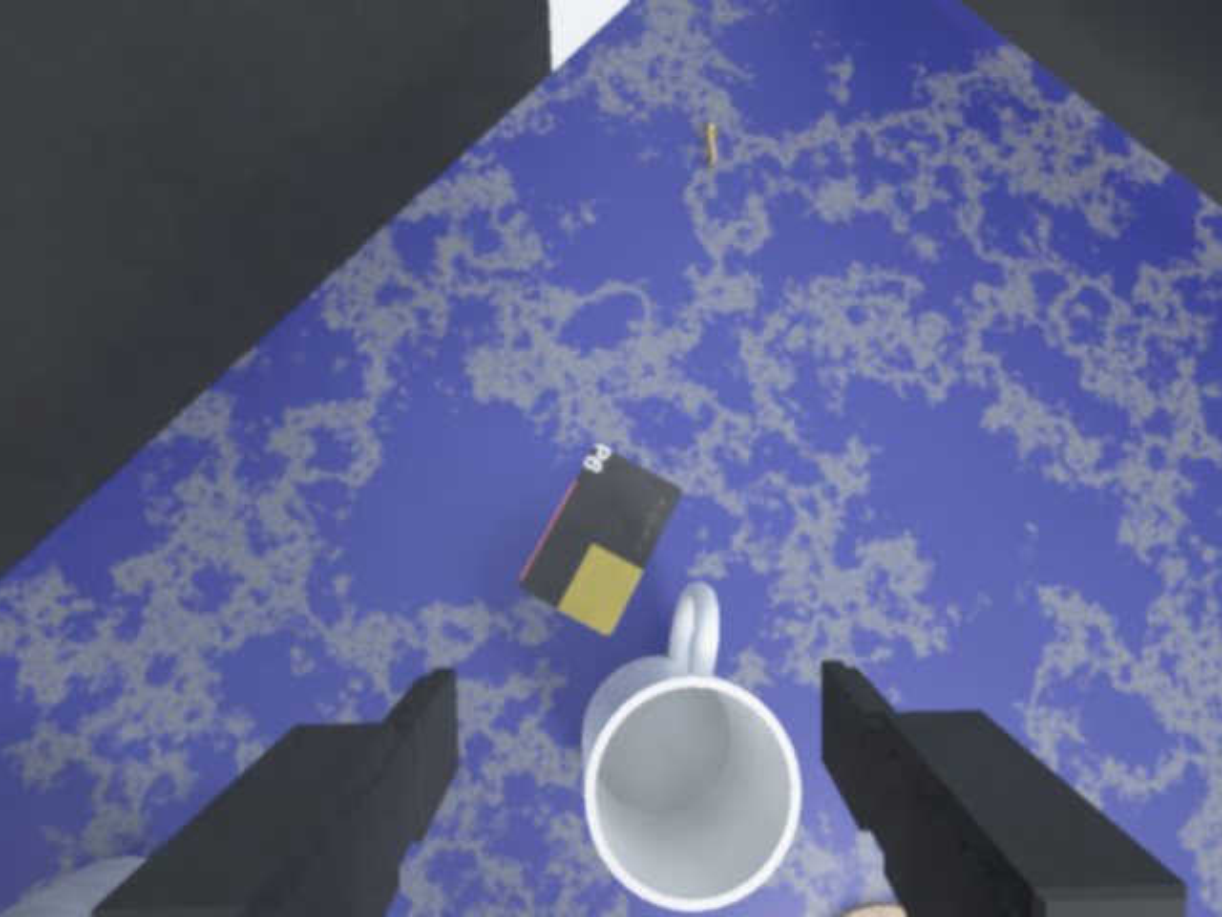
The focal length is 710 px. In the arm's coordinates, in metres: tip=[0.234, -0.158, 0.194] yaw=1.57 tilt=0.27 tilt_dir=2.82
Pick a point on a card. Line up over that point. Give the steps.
Card: pixel (600, 539)
Where the gripper would land: (605, 655)
Gap right in the image: about -0.002 m
Gap up in the image: about 0.058 m
Image right, in the arm's axes = (cos(yaw), sin(yaw)) = (cos(1.57), sin(1.57)) = (0.001, 1.000)
Image up, in the arm's axes = (-sin(yaw), cos(yaw)) = (-1.000, 0.001)
Move = gap right * image right + gap up * image up = -0.002 * (0.001, 1.000) + 0.058 * (-1.000, 0.001) = (-0.058, -0.002) m
Target = tip + move = (0.234, -0.158) + (-0.058, -0.002) = (0.176, -0.160) m
Distance to move = sqrt((-0.058)^2 + (-0.002)^2) = 0.058 m
Lined up before moving (within 0.02 m)? 0.058 >= 0.02, so no
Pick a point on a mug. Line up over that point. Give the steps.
Mug: pixel (688, 772)
Where the gripper would land: (605, 655)
Gap right in the image: about 0.040 m
Gap up in the image: about -0.057 m
Image right, in the arm's axes = (cos(yaw), sin(yaw)) = (cos(1.57), sin(1.57)) = (0.001, 1.000)
Image up, in the arm's axes = (-sin(yaw), cos(yaw)) = (-1.000, 0.001)
Move = gap right * image right + gap up * image up = 0.040 * (0.001, 1.000) + (-0.057) * (-1.000, 0.001) = (0.057, 0.040) m
Target = tip + move = (0.234, -0.158) + (0.057, 0.040) = (0.291, -0.118) m
Distance to move = sqrt(0.057^2 + 0.040^2) = 0.070 m
Lined up before moving (within 0.02 m)? 0.070 >= 0.02, so no
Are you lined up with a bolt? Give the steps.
Bolt: pixel (711, 144)
Where the gripper would land: (605, 655)
Gap right in the image: about 0.066 m
Gap up in the image: about 0.288 m
Image right, in the arm's axes = (cos(yaw), sin(yaw)) = (cos(1.57), sin(1.57)) = (0.001, 1.000)
Image up, in the arm's axes = (-sin(yaw), cos(yaw)) = (-1.000, 0.001)
Move = gap right * image right + gap up * image up = 0.066 * (0.001, 1.000) + 0.288 * (-1.000, 0.001) = (-0.288, 0.066) m
Target = tip + move = (0.234, -0.158) + (-0.288, 0.066) = (-0.054, -0.092) m
Distance to move = sqrt((-0.288)^2 + 0.066^2) = 0.295 m
Lined up (within 0.02 m)? 0.295 >= 0.02, so no
